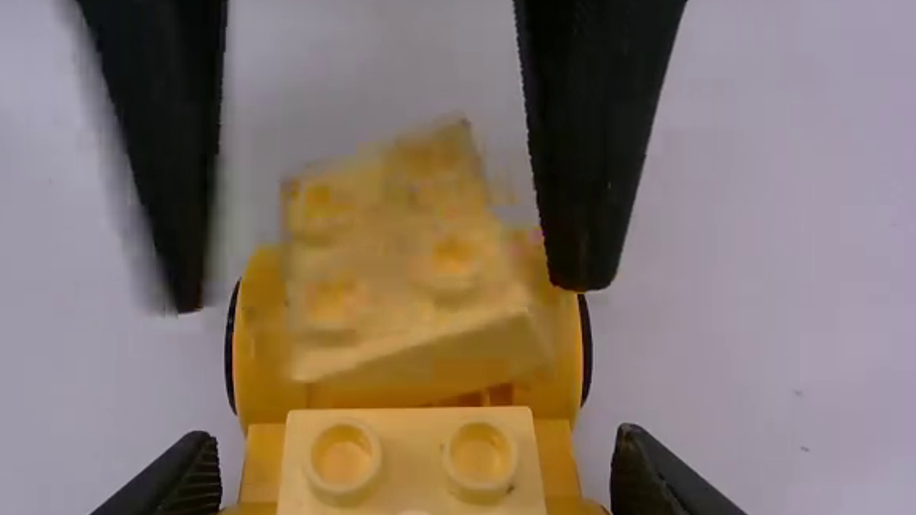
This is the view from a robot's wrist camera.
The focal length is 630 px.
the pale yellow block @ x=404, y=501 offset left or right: 0.1 cm left
